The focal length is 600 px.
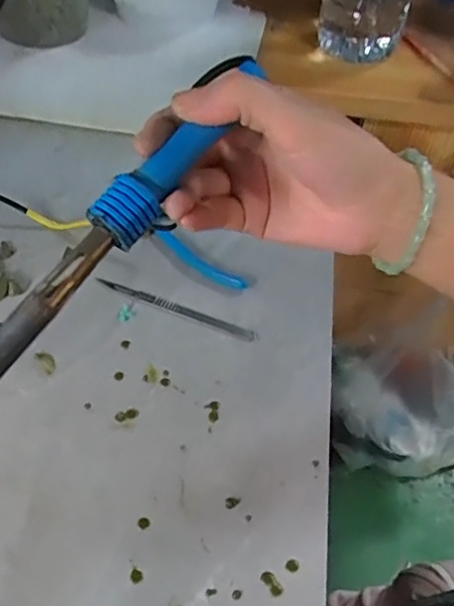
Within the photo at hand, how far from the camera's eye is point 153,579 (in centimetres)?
35.3

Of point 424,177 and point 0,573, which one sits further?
point 0,573

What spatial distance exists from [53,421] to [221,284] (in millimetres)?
178

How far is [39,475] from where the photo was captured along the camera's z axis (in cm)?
39.4

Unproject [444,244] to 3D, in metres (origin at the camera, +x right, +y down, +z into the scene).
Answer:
(0.123, -0.033, 0.338)

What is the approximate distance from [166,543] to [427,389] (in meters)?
0.735

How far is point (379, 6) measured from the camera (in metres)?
0.776

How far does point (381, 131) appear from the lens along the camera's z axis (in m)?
0.772

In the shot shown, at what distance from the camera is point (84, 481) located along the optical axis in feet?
1.288

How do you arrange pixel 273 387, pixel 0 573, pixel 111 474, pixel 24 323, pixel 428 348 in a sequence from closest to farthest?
pixel 24 323 → pixel 0 573 → pixel 111 474 → pixel 273 387 → pixel 428 348

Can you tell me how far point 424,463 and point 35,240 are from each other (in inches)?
31.84

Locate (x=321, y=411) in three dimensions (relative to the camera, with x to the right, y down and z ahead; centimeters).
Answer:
(6.9, 7.9, 43.0)

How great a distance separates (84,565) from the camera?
1.179 feet

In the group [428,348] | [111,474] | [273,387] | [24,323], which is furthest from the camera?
[428,348]

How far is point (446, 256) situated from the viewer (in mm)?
346

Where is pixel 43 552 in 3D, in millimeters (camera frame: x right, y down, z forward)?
(-112, 153, 363)

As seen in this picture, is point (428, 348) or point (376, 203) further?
point (428, 348)

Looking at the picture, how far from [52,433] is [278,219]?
0.221 meters

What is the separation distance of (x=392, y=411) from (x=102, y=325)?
0.681 metres

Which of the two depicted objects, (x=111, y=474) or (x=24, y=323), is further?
(x=111, y=474)

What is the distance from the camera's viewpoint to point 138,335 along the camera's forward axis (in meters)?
0.475

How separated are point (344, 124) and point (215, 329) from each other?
228 mm

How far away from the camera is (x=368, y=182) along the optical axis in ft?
0.982
